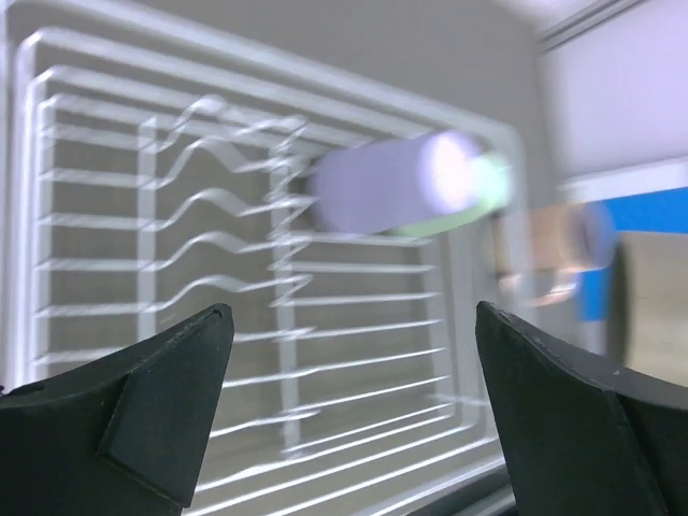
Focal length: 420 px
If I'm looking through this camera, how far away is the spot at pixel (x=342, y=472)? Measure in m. 0.395 meters
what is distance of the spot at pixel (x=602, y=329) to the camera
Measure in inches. 27.5 inches
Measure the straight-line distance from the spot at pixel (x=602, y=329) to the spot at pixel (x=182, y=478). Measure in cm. 75.5 centimeters
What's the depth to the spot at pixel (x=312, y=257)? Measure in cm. 40.1 centimeters
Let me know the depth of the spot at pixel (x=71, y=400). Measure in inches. 2.7 inches
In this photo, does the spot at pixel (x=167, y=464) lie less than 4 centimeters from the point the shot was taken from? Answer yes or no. no
